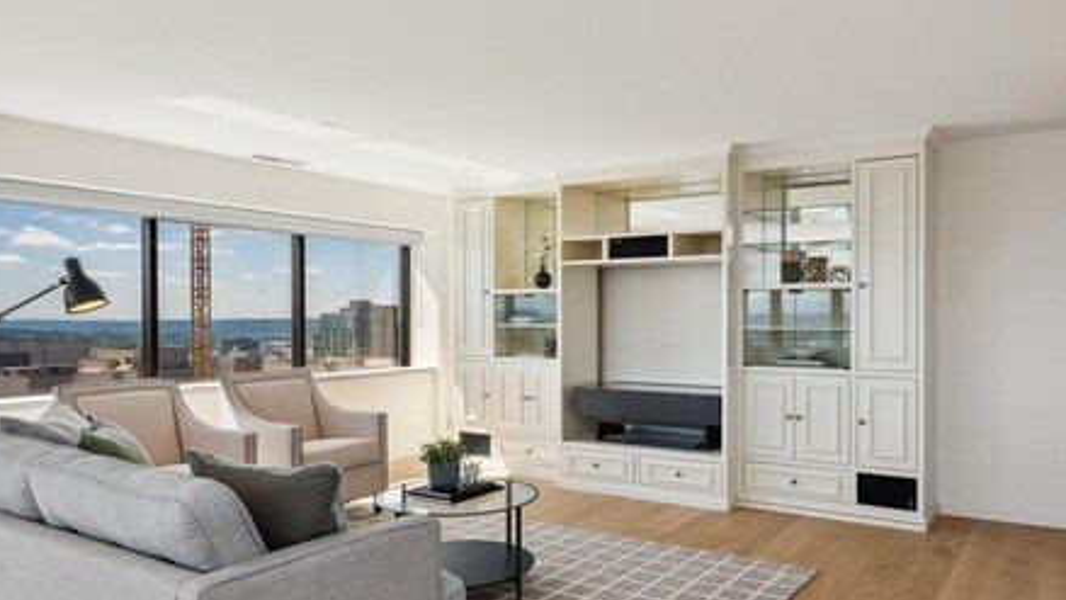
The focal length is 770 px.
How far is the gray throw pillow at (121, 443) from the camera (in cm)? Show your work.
Edges: (79, 443), (153, 464)
Real span ≈ 26.7 cm
Span in pixels = sqrt((153 - 79)^2 + (464 - 443)^2) = 77 px
Distance = focal length * real span / span in pixels = 770 * 26.7 / 77 = 267.0 cm
